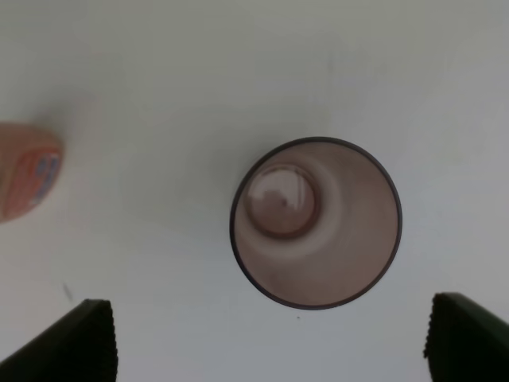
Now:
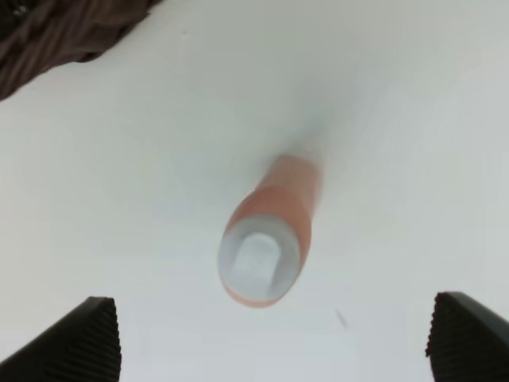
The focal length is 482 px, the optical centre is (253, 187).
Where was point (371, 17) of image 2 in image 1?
[118, 0]
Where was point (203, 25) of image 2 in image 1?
out of view
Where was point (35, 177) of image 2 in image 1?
out of view
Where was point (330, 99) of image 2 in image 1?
[73, 64]
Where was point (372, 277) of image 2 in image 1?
[93, 234]
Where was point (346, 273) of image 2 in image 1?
[69, 229]
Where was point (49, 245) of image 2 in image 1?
out of view
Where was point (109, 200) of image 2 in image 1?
out of view
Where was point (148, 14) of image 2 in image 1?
out of view
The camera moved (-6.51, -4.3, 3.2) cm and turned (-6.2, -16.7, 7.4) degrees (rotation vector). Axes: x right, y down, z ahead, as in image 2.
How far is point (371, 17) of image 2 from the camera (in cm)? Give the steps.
In image 1: (118, 0)
Lens distortion: small
Without the rotation = (118, 0) rotated by (6.2, 16.7, -7.4) degrees = (233, -42)
Shift in x = 233 - 371 = -138 px
Pixels from centre = 233 - 253 = -20 px
Depth = (focal length * move right - pixels from centre * move ahead) / shift = (482 * (-6.51) - (-20) * 3.2) / (-138) = (-3137.82 - (-64)) / (-138) = -3073.82 / (-138) = 22.3 cm
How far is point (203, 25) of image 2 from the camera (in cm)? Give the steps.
In image 1: out of view, so can't triangulate
Depth by eye: about 24.4 cm
